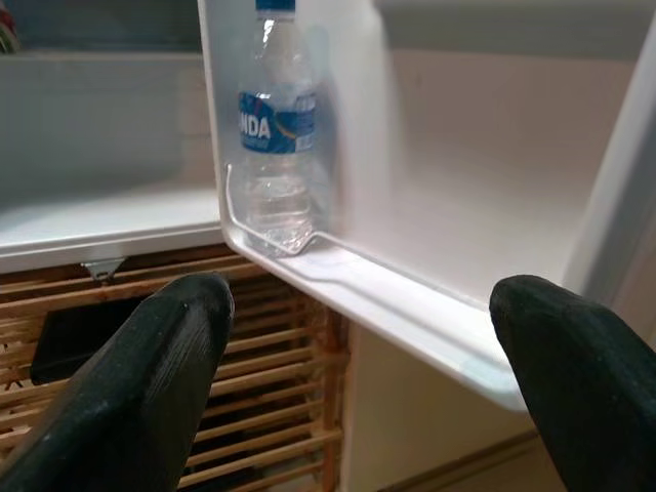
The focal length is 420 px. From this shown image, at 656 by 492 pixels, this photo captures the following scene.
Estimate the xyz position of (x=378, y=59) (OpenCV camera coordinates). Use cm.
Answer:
(3.5, -13.6, 30.6)

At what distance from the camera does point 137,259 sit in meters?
0.486

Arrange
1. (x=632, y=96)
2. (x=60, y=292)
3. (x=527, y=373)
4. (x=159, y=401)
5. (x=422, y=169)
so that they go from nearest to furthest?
(x=159, y=401) < (x=527, y=373) < (x=632, y=96) < (x=422, y=169) < (x=60, y=292)

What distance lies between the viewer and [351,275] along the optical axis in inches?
13.90

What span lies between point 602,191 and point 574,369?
0.164 metres

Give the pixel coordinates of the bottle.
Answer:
(278, 134)

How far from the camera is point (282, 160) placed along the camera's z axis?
329 mm

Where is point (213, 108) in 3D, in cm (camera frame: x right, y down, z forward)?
(-9.1, -10.6, 32.2)

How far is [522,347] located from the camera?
89 mm

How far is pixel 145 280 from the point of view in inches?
18.31

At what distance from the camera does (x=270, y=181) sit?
0.342 meters

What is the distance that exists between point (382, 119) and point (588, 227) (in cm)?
17.2

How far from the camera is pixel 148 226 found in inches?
19.30

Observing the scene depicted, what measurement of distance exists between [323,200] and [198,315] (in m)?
0.294

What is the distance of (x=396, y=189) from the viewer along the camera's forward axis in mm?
346

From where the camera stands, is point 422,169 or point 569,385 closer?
point 569,385

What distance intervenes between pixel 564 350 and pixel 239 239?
1.101 feet

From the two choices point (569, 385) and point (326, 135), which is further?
point (326, 135)
